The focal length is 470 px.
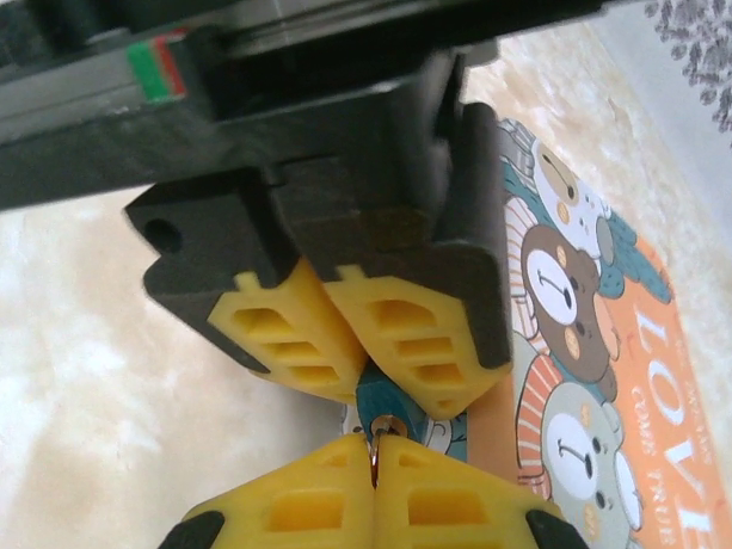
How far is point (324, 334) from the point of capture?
3.41 inches

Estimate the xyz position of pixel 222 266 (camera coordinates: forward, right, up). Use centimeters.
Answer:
(7.2, -2.2, 0.1)

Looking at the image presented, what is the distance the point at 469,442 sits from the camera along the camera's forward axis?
0.111m

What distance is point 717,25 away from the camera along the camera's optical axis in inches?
18.48

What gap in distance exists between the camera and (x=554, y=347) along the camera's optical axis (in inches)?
5.08

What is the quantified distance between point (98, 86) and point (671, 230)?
458mm

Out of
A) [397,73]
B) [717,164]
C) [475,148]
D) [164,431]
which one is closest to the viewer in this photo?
[397,73]

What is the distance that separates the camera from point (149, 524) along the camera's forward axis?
142 millimetres

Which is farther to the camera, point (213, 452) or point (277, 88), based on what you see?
point (213, 452)

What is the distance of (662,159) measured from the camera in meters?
0.459

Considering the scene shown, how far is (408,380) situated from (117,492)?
0.107 metres

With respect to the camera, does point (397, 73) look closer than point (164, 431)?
Yes

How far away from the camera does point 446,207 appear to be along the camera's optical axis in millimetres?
66

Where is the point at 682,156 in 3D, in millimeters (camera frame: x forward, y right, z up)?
(501, 340, 126)

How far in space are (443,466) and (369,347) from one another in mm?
24

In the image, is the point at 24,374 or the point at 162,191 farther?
the point at 24,374

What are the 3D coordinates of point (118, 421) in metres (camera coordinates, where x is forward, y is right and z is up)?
(0.149, -0.080, -0.048)

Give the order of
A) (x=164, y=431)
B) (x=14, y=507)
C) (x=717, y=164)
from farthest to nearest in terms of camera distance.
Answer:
(x=717, y=164) > (x=164, y=431) > (x=14, y=507)

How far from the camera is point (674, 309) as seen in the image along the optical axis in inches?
7.93

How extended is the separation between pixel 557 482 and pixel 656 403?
73 millimetres

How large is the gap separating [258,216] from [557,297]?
10.4 cm

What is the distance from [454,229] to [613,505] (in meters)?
0.108

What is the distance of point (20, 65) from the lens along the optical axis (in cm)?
5.6
